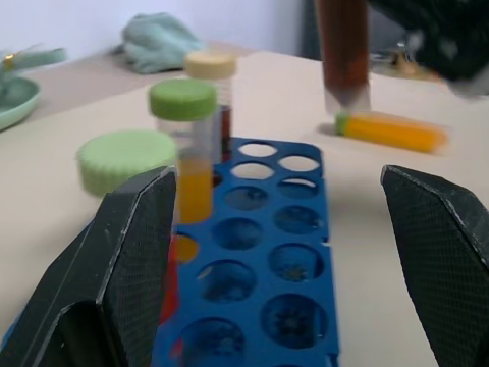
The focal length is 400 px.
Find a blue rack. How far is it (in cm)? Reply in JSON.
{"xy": [257, 322], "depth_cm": 16.4}
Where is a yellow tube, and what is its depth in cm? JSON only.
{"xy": [390, 130], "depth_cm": 40.8}
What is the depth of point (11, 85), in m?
0.478
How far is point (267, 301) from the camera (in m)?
0.175
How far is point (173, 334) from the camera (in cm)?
15.9
